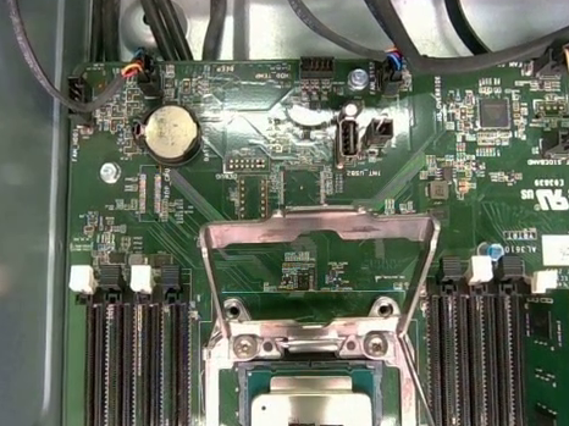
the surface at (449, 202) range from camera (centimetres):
18.2
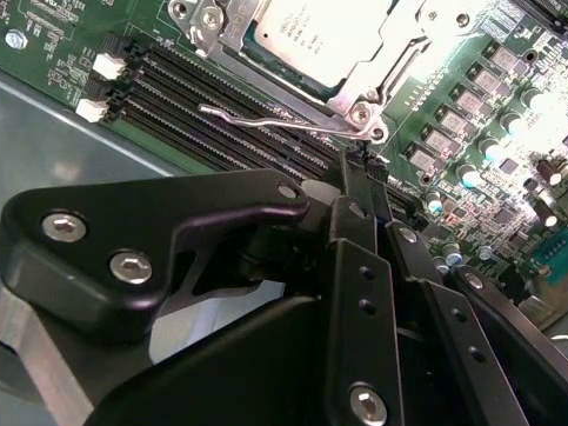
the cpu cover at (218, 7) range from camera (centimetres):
17.5
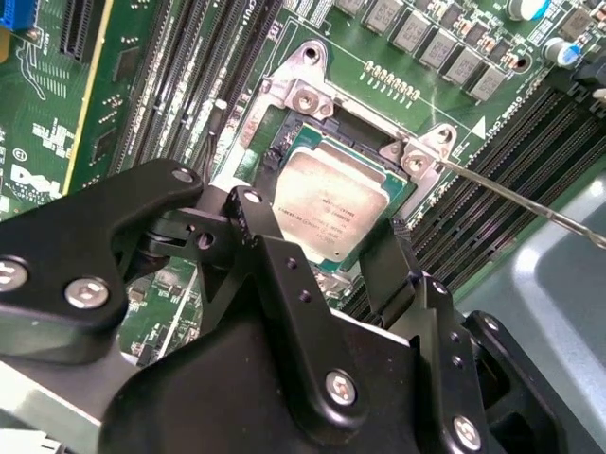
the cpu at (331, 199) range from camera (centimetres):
14.4
